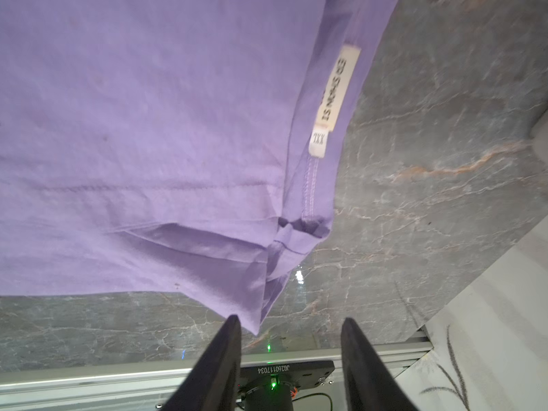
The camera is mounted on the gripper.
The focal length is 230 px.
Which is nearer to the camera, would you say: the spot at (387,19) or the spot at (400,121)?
the spot at (387,19)
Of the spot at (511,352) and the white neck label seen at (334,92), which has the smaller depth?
the white neck label seen at (334,92)
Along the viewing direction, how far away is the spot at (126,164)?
around 12.3cm
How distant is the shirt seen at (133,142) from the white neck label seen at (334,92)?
around 10.6cm
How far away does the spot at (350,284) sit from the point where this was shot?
around 24.2cm
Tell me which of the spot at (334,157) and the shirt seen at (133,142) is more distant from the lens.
the spot at (334,157)
